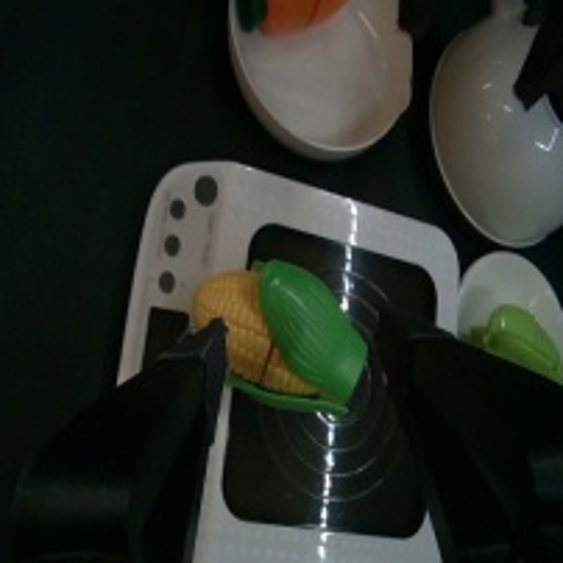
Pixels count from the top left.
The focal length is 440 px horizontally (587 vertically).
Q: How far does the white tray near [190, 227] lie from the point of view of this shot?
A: 9.0 inches.
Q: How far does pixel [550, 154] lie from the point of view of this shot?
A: 9.9 inches.
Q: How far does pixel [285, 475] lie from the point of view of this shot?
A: 8.7 inches.
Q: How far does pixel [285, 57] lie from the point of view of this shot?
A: 11.0 inches.
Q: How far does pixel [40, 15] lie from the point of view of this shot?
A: 9.8 inches.
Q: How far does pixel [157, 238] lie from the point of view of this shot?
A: 8.9 inches.
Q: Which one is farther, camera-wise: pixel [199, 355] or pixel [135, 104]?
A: Pixel [135, 104].
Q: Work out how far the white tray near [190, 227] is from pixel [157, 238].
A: 0.7 inches.
